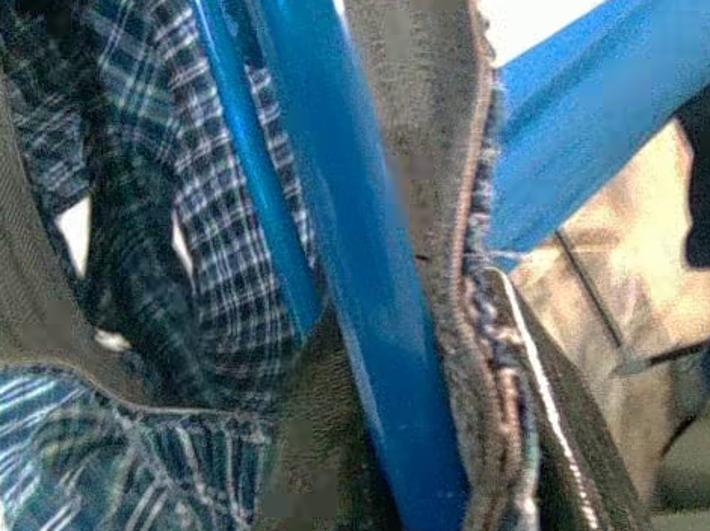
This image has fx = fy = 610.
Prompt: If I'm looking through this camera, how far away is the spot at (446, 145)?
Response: That's 0.065 m.

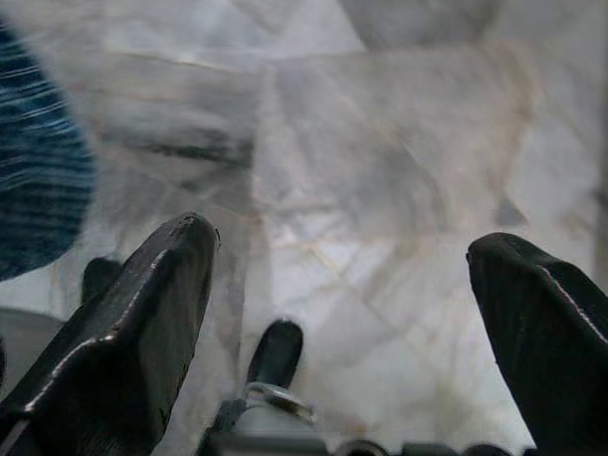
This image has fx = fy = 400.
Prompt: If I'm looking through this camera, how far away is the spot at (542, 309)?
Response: That's 0.071 m.

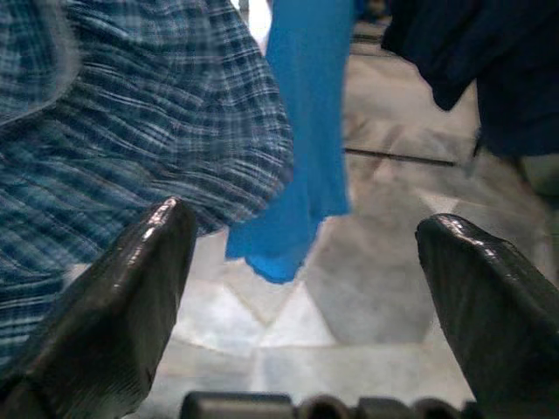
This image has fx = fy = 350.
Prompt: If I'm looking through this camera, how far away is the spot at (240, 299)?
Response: That's 0.824 m.

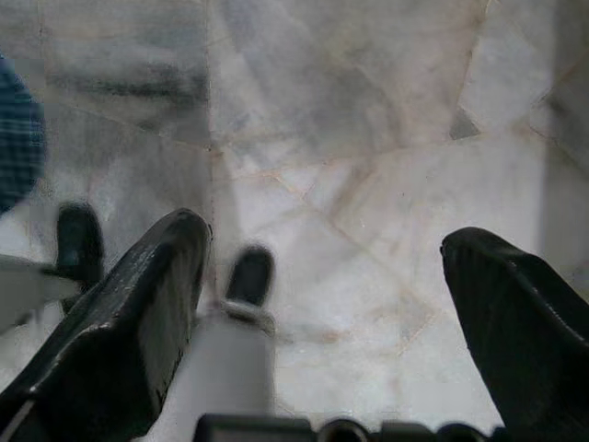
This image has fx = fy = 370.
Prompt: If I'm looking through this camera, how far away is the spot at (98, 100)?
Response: That's 0.599 m.

